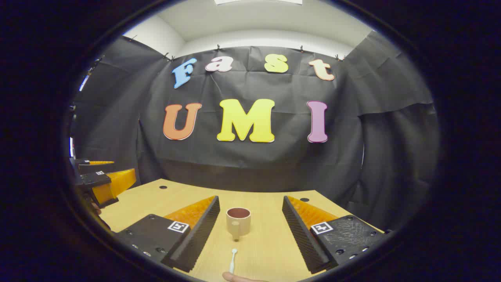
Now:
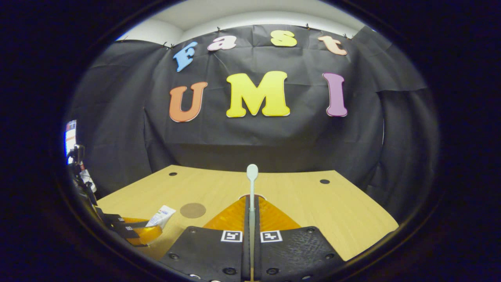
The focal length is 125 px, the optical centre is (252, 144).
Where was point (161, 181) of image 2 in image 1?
[151, 193]
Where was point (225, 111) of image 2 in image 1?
[216, 134]
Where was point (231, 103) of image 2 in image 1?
[222, 127]
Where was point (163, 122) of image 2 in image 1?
[156, 136]
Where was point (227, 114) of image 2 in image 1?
[218, 137]
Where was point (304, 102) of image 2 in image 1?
[287, 130]
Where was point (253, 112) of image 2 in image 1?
[241, 138]
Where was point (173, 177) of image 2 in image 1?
[163, 190]
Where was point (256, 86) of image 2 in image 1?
[246, 113]
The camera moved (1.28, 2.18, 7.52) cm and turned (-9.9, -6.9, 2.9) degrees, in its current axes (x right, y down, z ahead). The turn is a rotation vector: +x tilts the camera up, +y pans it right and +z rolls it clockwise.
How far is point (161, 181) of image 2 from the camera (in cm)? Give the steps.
Same point in image 1: (151, 193)
Lens distortion: too large to triangulate
Estimated depth ≈ 51.6 cm
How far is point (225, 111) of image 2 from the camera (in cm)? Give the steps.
Same point in image 1: (216, 134)
Lens distortion: too large to triangulate
Estimated depth ≈ 69.4 cm
